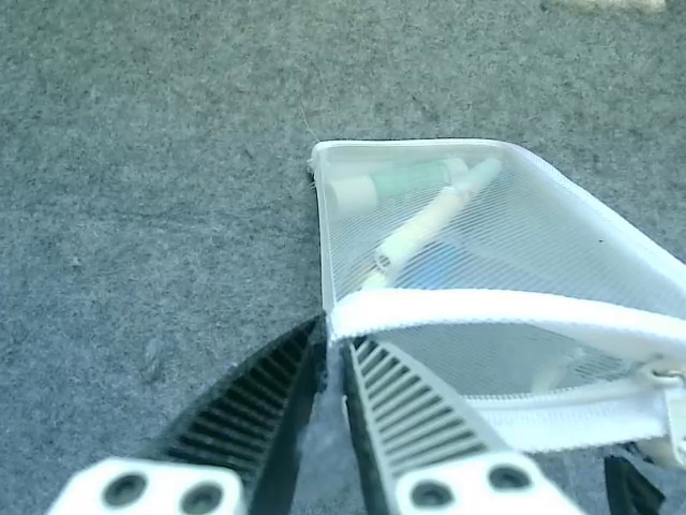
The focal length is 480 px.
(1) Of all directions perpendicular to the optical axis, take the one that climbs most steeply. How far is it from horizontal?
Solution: ~9 deg
